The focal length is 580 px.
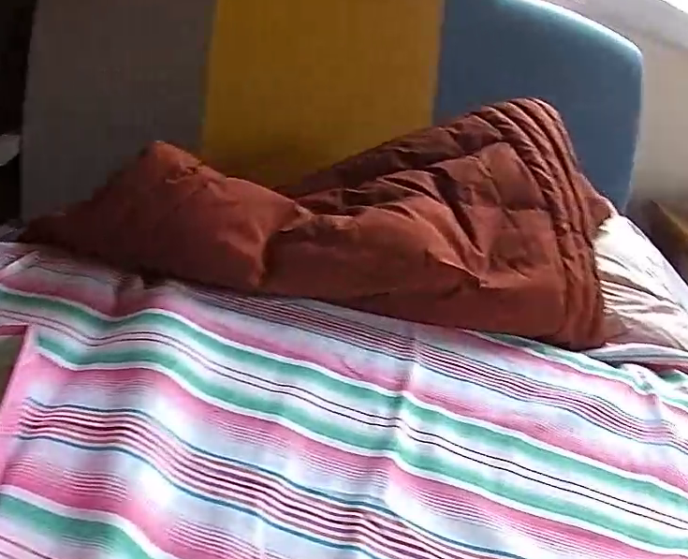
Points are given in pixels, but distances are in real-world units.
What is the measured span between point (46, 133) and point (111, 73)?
0.593ft

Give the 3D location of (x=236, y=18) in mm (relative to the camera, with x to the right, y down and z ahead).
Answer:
(-154, -470, 935)

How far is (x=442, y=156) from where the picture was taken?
646mm

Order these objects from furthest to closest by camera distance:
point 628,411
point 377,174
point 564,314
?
1. point 377,174
2. point 564,314
3. point 628,411

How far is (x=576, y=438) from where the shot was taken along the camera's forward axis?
0.39 metres

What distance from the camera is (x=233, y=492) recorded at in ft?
0.91

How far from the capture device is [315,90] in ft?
3.11

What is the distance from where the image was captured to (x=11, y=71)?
1036mm

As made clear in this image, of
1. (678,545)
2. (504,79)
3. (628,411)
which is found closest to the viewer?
(678,545)

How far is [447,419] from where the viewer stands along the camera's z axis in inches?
14.77

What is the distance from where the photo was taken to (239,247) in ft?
1.47

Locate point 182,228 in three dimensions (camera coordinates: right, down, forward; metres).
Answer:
(-0.124, -0.042, 0.441)

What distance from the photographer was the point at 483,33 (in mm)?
914

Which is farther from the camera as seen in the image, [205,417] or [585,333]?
[585,333]

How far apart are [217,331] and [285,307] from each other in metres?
0.07

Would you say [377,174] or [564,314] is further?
[377,174]

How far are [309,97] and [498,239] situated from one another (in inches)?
21.19

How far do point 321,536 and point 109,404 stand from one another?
147mm

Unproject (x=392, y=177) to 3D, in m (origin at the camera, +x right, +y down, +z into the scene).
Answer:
(0.054, -0.110, 0.608)

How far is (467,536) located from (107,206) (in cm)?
36.4

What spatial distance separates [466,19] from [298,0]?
0.28 meters

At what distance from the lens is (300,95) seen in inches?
37.43

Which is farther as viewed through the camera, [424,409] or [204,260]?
[204,260]
